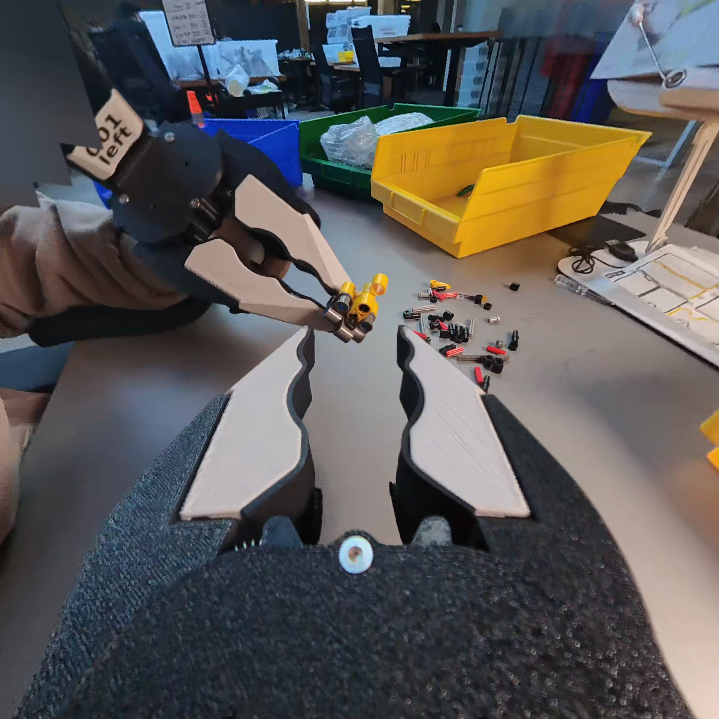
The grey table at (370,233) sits 44.6 cm from the camera.
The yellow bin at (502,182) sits 32.1 cm from the camera.
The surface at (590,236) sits 41.2 cm from the camera.
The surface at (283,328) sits 29.8 cm from the camera.
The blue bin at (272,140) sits 47.7 cm from the camera.
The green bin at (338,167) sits 51.3 cm from the camera.
